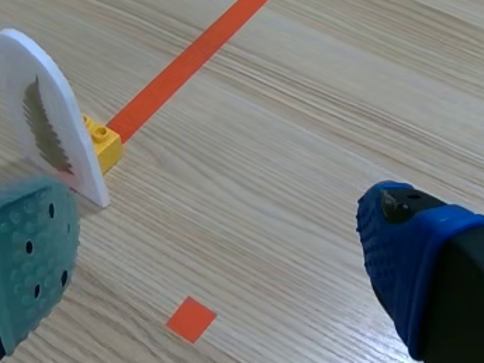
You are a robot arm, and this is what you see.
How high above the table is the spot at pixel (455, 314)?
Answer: 19.0 centimetres
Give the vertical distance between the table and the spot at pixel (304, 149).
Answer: 0.0 centimetres
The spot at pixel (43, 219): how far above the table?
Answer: 18.1 centimetres
